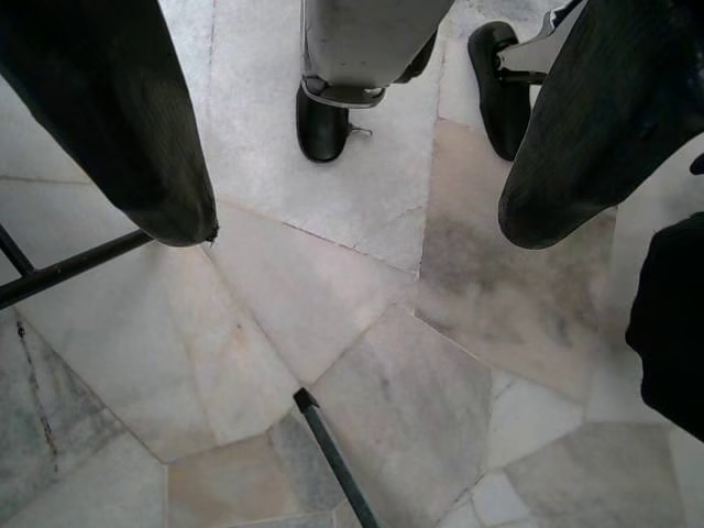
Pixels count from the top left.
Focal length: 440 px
| distance camera to the spot at (256, 485) | 630 mm |
| more distant of the spot at (227, 25) / the spot at (604, 277) | the spot at (604, 277) |
| the spot at (256, 485) ↔ the spot at (344, 129) distance | 518 mm |
| the spot at (164, 506) z distance from camera | 621 mm |
